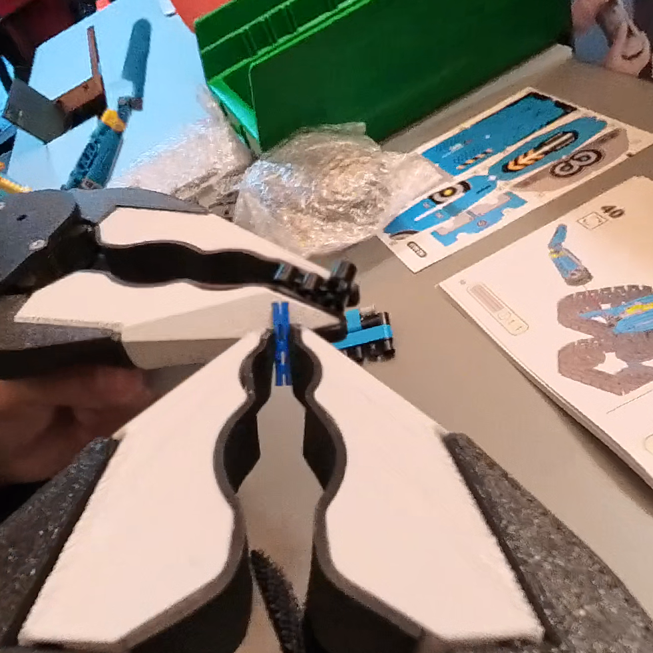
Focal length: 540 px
Judging by depth only, is the spot at pixel column 455, row 31 nearer to the viewer than the spot at pixel column 500, row 574? Reply YES or NO. NO
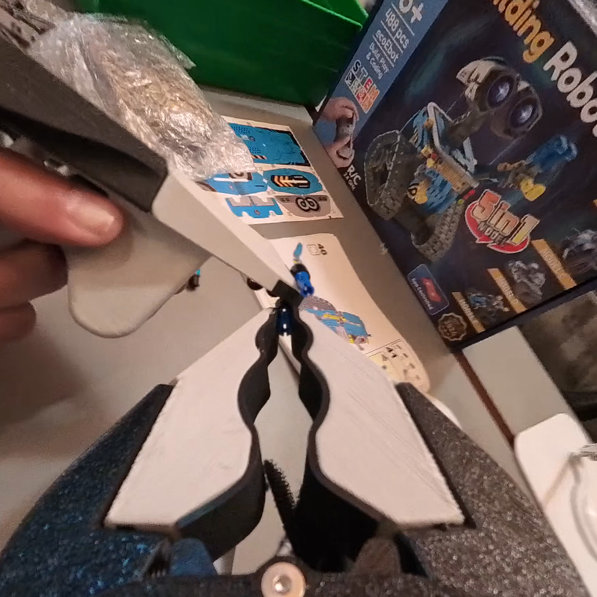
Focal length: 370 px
Judging by depth only, is the spot at pixel column 398, row 112 nearer to the viewer than the spot at pixel column 302, row 392? Reply YES or NO. NO
